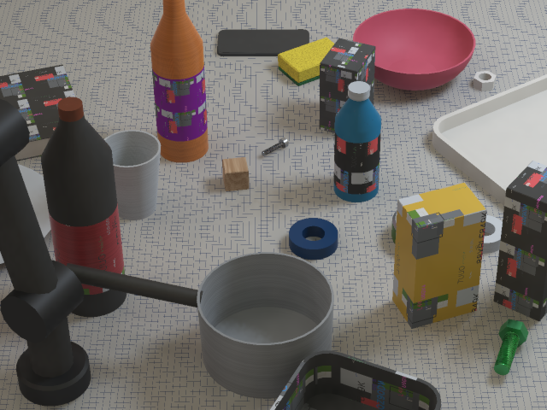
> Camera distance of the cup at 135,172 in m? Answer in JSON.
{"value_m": 1.96}
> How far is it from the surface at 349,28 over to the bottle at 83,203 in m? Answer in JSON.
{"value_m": 0.82}
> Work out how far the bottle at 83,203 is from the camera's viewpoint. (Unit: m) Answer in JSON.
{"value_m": 1.75}
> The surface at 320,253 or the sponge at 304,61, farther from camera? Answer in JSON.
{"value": "sponge at 304,61"}
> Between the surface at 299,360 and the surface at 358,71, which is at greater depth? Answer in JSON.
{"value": "surface at 358,71"}
